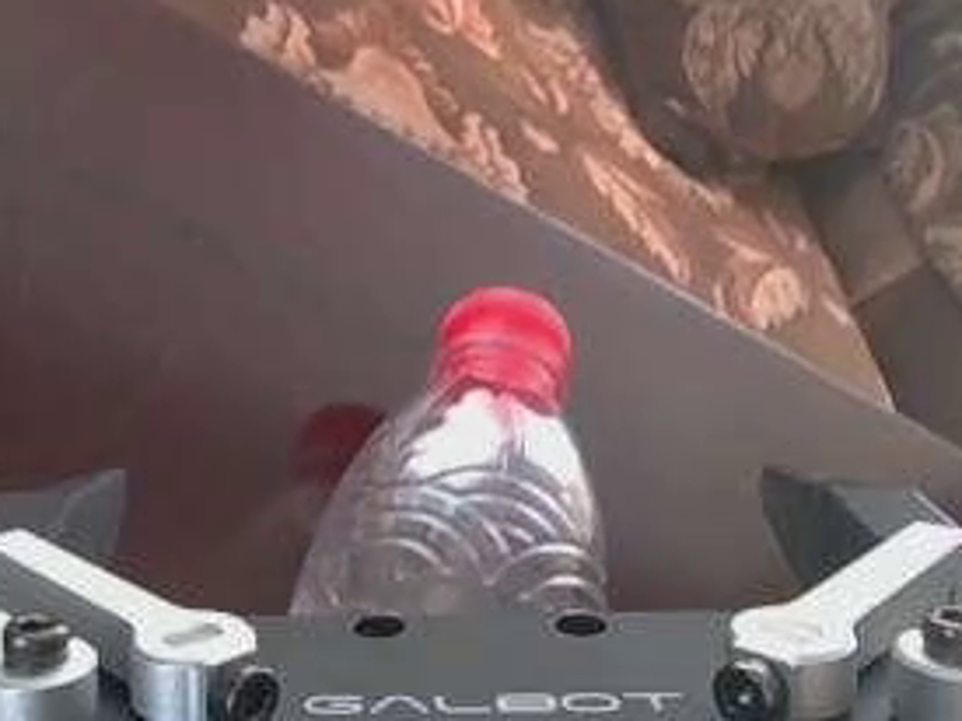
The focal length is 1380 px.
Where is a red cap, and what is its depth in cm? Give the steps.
Pixel: (501, 344)
Edge pixels: (440, 330), (570, 360)
Size in the image = sqrt((570 - 440)^2 + (360 - 330)^2) = 133 px
Physical size ≈ 3.2 cm
Distance = focal length * physical size / size in the image = 1380 * 3.2 / 133 = 33.2 cm
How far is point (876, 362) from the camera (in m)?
1.39
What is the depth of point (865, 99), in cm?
143.6
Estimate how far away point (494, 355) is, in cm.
31.2
